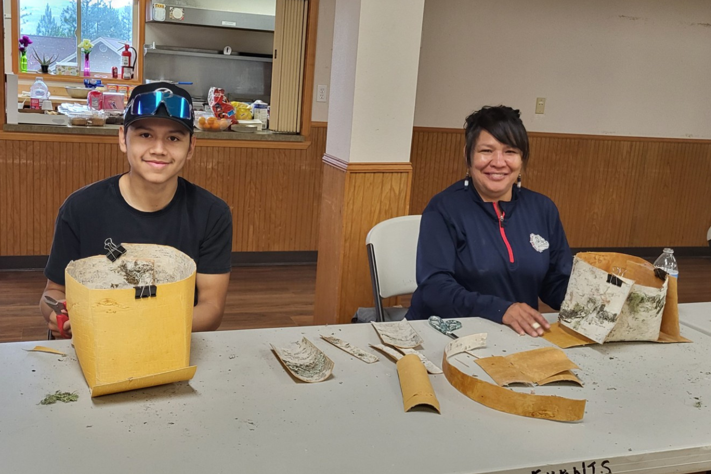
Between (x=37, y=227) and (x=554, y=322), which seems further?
(x=37, y=227)

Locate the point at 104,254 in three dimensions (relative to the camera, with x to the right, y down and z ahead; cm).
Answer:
(-58, 4, 166)

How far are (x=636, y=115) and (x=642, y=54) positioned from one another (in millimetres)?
431

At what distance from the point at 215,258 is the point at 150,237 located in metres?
0.18

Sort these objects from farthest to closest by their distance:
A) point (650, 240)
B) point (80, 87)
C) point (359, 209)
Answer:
point (80, 87), point (650, 240), point (359, 209)

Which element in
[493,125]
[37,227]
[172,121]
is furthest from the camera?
[37,227]

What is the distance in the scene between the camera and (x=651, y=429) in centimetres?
130

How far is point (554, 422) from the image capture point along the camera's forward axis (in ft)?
4.28

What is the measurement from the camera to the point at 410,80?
2.98 meters

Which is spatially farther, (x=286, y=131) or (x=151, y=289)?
(x=286, y=131)

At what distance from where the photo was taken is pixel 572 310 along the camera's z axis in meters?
1.71

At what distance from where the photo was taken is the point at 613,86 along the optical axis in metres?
5.11

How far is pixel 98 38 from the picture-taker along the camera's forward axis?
7088mm

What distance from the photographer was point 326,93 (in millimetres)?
4598

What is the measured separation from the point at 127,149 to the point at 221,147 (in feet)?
8.93

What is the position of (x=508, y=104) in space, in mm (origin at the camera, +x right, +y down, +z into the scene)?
(1047, -907, 4923)

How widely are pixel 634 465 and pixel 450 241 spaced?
95 centimetres

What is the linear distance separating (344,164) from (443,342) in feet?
4.78

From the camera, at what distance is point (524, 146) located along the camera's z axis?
2.05m

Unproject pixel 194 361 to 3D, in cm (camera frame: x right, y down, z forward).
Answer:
(-33, 25, 146)

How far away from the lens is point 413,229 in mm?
2392

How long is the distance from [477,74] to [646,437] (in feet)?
12.6

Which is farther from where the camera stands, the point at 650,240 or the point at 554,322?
the point at 650,240
